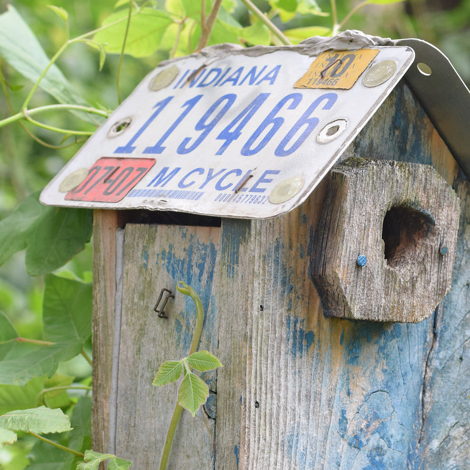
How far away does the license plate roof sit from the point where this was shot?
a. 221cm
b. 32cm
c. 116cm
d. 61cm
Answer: d.
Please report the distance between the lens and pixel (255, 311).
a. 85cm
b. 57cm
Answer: b.
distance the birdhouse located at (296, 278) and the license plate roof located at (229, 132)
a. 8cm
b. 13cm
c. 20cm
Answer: a.
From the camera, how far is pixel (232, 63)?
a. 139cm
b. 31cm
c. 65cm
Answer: c.
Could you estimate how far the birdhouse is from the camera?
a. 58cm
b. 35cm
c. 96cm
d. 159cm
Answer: a.
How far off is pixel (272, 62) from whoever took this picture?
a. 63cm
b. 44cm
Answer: a.
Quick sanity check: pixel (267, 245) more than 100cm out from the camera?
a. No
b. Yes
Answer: a.
